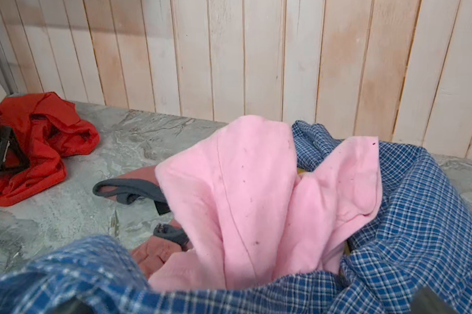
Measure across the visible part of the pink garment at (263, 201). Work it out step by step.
True span: about 16.9 cm
Endpoints: (168, 204), (381, 199)
Span in pixels = sqrt((381 - 168)^2 + (204 - 199)^2) = 213 px
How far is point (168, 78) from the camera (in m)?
0.677
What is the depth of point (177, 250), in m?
0.305
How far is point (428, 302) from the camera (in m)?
0.085
